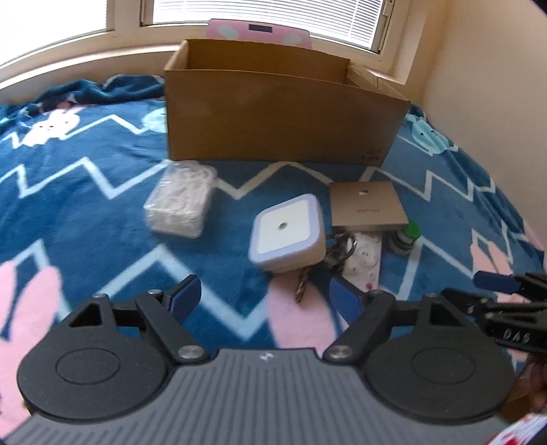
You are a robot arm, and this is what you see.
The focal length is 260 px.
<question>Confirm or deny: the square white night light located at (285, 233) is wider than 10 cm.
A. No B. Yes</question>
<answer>A</answer>
